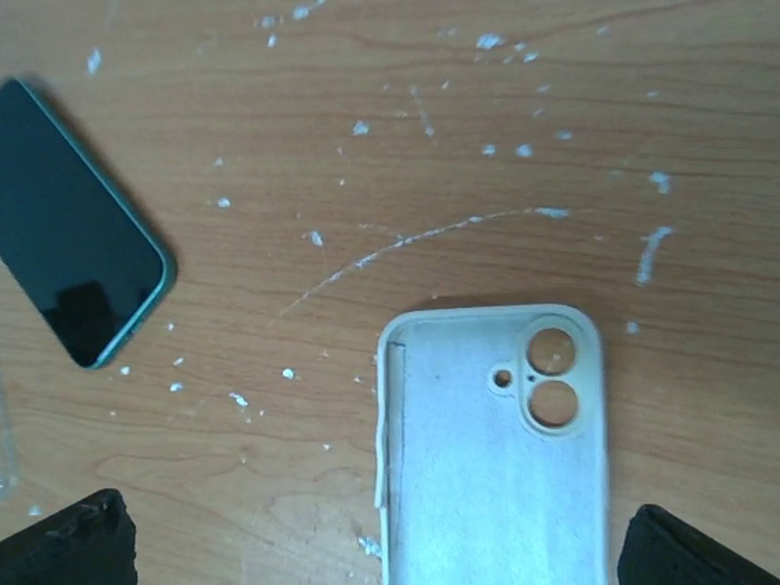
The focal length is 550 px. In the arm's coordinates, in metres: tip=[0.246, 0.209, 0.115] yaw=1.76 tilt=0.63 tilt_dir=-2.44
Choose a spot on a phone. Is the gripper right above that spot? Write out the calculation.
Phone: at (72, 238)
Where the gripper would land: (483, 441)
Offset right in the picture ≈ -0.189 m
Offset up in the picture ≈ 0.088 m
Picture right, in the arm's axes = (cos(yaw), sin(yaw)) = (cos(1.76), sin(1.76)) = (-0.188, 0.982)
Picture up, in the arm's axes = (-sin(yaw), cos(yaw)) = (-0.982, -0.188)
Move = offset right × picture right + offset up × picture up = -0.189 × (-0.188, 0.982) + 0.088 × (-0.982, -0.188) = (-0.051, -0.202) m
New position = tip + move = (0.246, 0.209) + (-0.051, -0.202) = (0.195, 0.007) m
Length of the move = √((-0.051)² + (-0.202)²) = 0.208 m
Lined up (within 0.02 m)? 0.208 ≥ 0.02, so no
